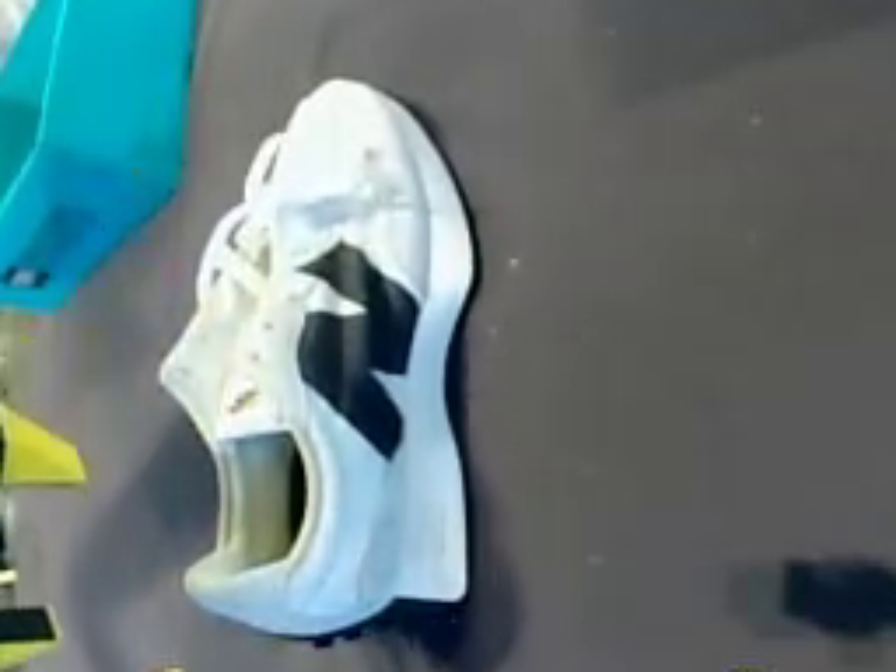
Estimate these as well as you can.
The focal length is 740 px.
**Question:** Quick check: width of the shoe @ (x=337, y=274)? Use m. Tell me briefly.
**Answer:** Around 0.13 m across.

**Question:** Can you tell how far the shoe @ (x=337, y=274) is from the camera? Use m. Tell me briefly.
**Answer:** 0.33 m or so.

